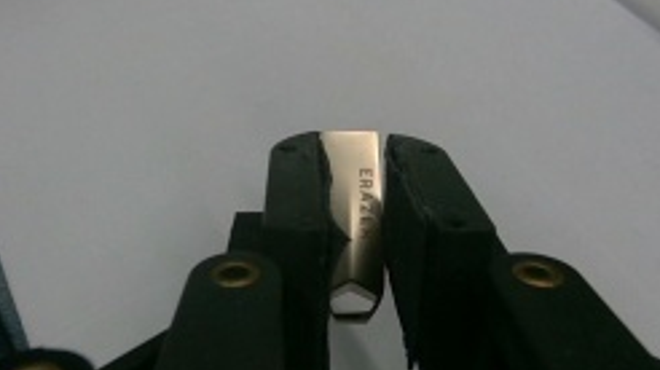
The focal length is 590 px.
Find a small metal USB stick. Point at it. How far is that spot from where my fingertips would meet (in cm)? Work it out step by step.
Where the fingertips would meet: pixel (351, 183), depth ≈ 11.2 cm
Small metal USB stick: pixel (350, 146), depth ≈ 10.0 cm
Ahead = object depth - fingertip depth = 10.0 - 11.2 = -1.2 cm
Right of the fingertips ≈ -0.1 cm
Down from the fingertips ≈ -0.7 cm
Distance = sqrt(ahead^2 + right^2 + down^2) = sqrt((-1.2)^2 + (-0.1)^2 + (-0.7)^2) = 1.4 cm
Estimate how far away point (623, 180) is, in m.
0.146
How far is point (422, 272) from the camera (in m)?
0.074
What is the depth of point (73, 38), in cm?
17.3
